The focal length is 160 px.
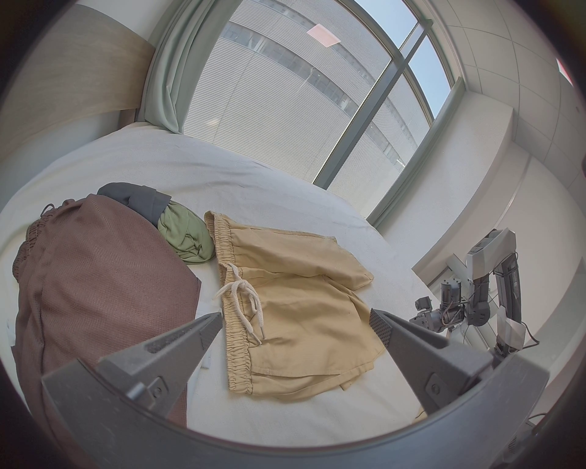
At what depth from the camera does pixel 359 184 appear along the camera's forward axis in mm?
1670

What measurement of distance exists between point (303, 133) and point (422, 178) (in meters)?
1.58

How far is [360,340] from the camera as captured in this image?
0.860 ft

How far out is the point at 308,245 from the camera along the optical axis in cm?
44.9

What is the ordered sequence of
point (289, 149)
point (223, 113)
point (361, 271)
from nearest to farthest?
point (361, 271), point (223, 113), point (289, 149)

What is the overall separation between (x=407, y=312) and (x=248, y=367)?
1.972 feet

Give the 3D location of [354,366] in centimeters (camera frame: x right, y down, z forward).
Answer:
(11.1, 23.8, 22.2)

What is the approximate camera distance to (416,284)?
30.98 inches

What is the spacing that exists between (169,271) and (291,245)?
0.28 meters

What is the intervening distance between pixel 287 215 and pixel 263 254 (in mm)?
328

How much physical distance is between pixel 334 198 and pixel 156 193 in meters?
1.38

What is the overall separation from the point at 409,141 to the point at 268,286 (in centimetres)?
222.1

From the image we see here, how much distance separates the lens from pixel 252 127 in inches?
39.52

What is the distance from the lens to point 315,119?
111.9 cm

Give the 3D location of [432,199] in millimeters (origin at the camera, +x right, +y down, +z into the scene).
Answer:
(1665, -425, 1474)

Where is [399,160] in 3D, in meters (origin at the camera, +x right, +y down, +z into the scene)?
(1.300, -0.915, 1.595)

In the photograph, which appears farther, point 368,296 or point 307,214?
point 307,214

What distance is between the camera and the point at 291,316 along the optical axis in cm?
25.6

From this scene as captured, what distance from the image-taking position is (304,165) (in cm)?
137.4

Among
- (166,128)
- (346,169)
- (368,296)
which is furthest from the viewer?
(346,169)

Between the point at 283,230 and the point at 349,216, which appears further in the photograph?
the point at 349,216

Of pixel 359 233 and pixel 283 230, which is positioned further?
pixel 359 233

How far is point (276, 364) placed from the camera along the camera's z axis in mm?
178
